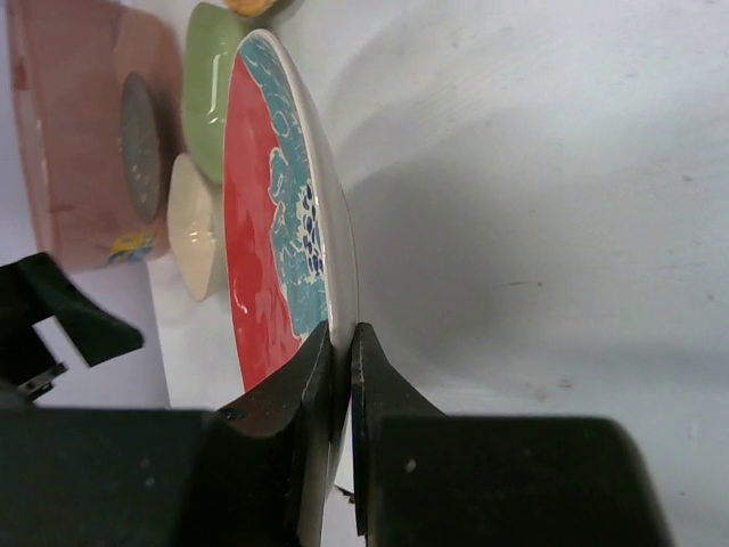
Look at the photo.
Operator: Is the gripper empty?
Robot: No, it is holding something between its fingers.
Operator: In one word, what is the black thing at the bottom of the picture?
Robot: Gripper
Operator: Is the distance from the camera to the spot at column 655, row 89 smaller than the distance from the camera to the plate at pixel column 268, row 228? Write 1 for yes and 0 for no.
Robot: 1
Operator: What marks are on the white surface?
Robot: Small dark specks and scuffs
